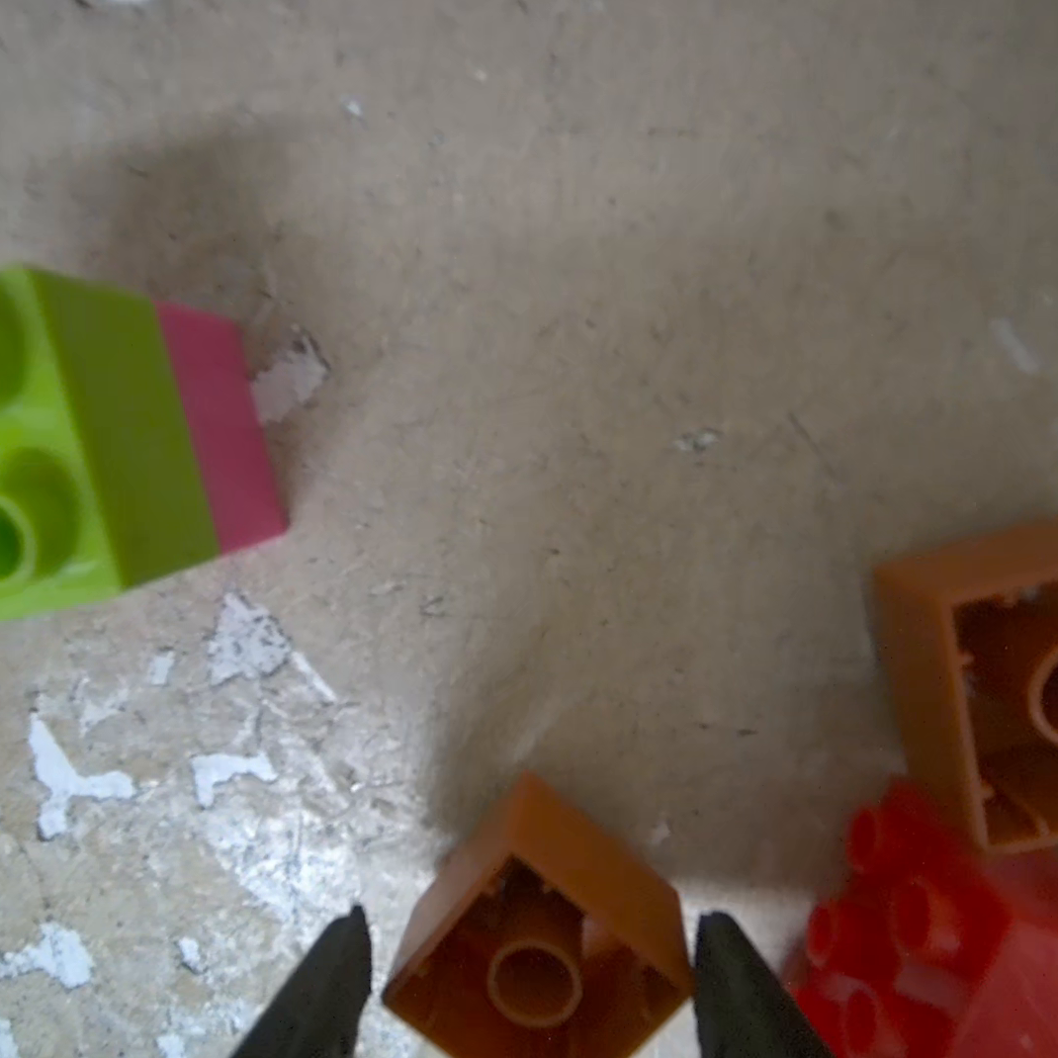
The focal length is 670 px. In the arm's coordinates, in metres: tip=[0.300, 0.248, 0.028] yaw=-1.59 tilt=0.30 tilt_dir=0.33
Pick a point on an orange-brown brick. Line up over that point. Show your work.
Orange-brown brick: at (535, 971)
Going straight down, the gripper lands at: (529, 955)
Gap right in the picture ≈ 0.001 m
Gap up in the picture ≈ -0.003 m
Picture right, in the arm's axes = (cos(yaw), sin(yaw)) = (cos(-1.59), sin(-1.59)) = (-0.019, -1.000)
Picture up, in the arm's axes = (-sin(yaw), cos(yaw)) = (1.000, -0.019)
Move = gap right * picture right + gap up * picture up = 0.001 * (-0.019, -1.000) + (-0.003) * (1.000, -0.019) = (-0.003, -0.001) m
New position = tip + move = (0.300, 0.248) + (-0.003, -0.001) = (0.297, 0.247) m
Length of the move = sqrt((-0.003)^2 + (-0.001)^2) = 0.003 m
Lined up to begin with (within 0.02 m)? 0.003 < 0.02, so yes
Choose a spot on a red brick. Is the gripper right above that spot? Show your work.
Red brick: at (977, 979)
Going straight down, the gripper lands at: (529, 955)
Gap right in the picture ≈ 0.053 m
Gap up in the picture ≈ 0.010 m, after correcting for the viewing angle (in raw pixels, the point is below the landing spot)
Picture right, in the arm's axes = (cos(yaw), sin(yaw)) = (cos(-1.59), sin(-1.59)) = (-0.019, -1.000)
Picture up, in the arm's axes = (-sin(yaw), cos(yaw)) = (1.000, -0.019)
Move = gap right * picture right + gap up * picture up = 0.053 * (-0.019, -1.000) + 0.010 * (1.000, -0.019) = (0.009, -0.053) m
New position = tip + move = (0.300, 0.248) + (0.009, -0.053) = (0.309, 0.195) m
Length of the move = sqrt(0.009^2 + (-0.053)^2) = 0.054 m
Lined up (within 0.02 m)? 0.054 >= 0.02, so no
